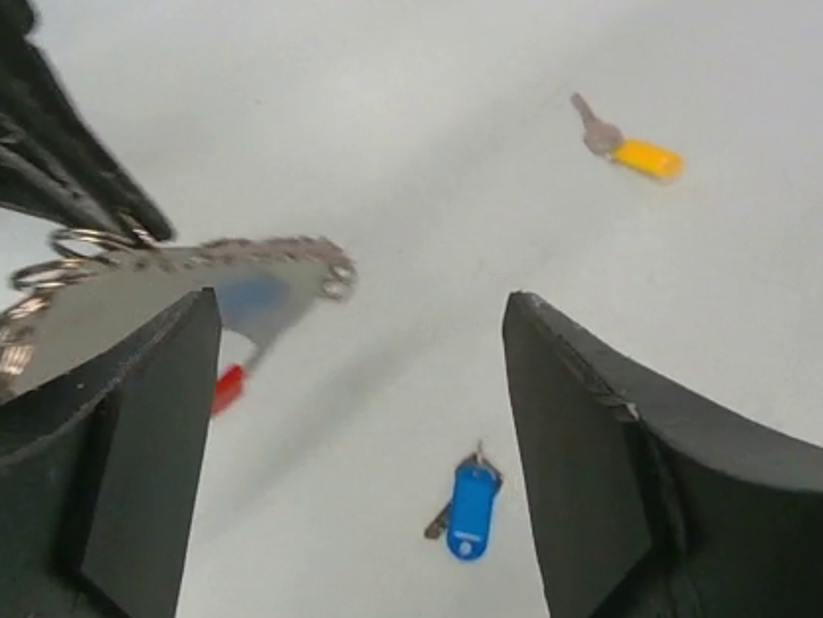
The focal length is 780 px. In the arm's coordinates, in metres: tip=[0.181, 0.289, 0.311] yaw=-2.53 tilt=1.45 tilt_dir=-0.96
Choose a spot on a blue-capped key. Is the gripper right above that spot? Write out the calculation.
Blue-capped key: pixel (479, 482)
Spot straight below the gripper: (359, 553)
Gap right in the image ≈ 0.064 m
Gap up in the image ≈ 0.033 m
Image right, in the arm's axes = (cos(yaw), sin(yaw)) = (cos(-2.53), sin(-2.53)) = (-0.819, -0.574)
Image up, in the arm's axes = (-sin(yaw), cos(yaw)) = (0.574, -0.819)
Move = gap right · image right + gap up · image up = 0.064 · (-0.819, -0.574) + 0.033 · (0.574, -0.819) = (-0.033, -0.064) m
Target = tip + move = (0.181, 0.289) + (-0.033, -0.064) = (0.148, 0.225) m
Length of the move = √((-0.033)² + (-0.064)²) = 0.072 m
Lined up (within 0.02 m)? 0.072 ≥ 0.02, so no
